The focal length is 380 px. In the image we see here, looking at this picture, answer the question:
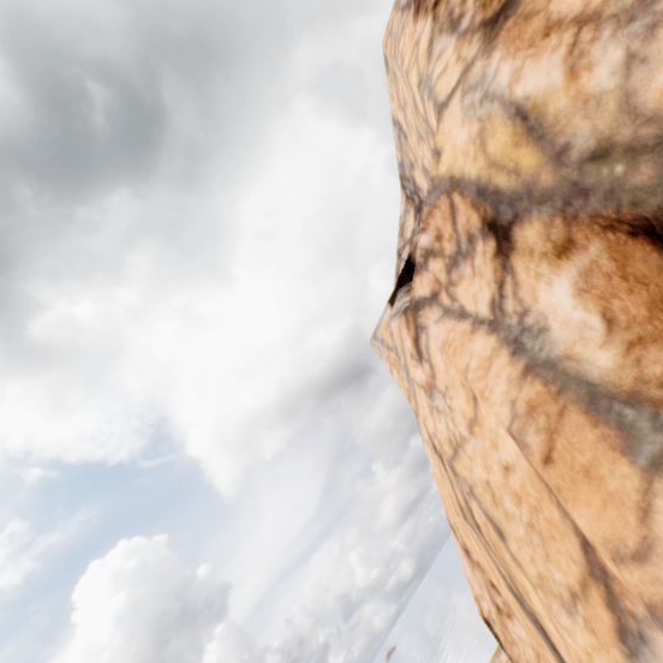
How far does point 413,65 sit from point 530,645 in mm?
8104

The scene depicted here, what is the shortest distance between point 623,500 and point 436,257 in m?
2.22

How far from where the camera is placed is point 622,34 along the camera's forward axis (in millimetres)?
1632

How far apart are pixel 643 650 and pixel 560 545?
0.58 meters

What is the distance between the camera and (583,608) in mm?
2543

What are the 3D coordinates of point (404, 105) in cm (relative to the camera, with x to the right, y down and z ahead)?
(107, -326, 542)

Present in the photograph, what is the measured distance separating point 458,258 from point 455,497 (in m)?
4.01

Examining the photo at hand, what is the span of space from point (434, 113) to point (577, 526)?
3110 millimetres

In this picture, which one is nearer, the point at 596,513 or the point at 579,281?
the point at 596,513

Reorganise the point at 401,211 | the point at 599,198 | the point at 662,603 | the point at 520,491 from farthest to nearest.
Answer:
1. the point at 401,211
2. the point at 520,491
3. the point at 599,198
4. the point at 662,603

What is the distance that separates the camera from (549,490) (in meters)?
2.53

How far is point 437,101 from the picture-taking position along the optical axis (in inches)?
118

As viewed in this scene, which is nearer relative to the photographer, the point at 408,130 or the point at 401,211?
the point at 408,130

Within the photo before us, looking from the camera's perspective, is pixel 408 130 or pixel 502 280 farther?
pixel 408 130

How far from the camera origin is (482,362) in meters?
3.01

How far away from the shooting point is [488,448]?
3.26 m

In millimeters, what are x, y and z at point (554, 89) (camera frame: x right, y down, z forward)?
(1191, -1284, 2011)

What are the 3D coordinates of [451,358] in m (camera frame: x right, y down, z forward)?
(1.06, 0.23, 3.38)

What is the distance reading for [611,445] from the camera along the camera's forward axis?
2014 mm

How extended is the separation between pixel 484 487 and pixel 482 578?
5.01 m

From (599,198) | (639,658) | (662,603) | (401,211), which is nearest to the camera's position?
(662,603)

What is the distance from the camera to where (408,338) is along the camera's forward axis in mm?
4536

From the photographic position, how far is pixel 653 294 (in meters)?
1.87
